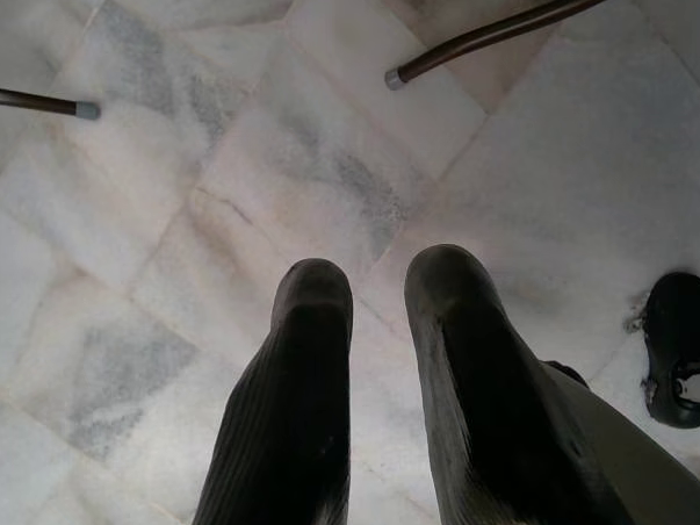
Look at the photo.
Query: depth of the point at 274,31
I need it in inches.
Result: 26.2
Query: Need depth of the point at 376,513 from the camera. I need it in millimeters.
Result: 688
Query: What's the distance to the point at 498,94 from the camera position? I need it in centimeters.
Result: 62.7
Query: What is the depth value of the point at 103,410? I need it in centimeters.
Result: 73.7
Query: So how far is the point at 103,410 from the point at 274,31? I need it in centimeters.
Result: 62.9
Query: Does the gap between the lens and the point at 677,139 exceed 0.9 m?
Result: No
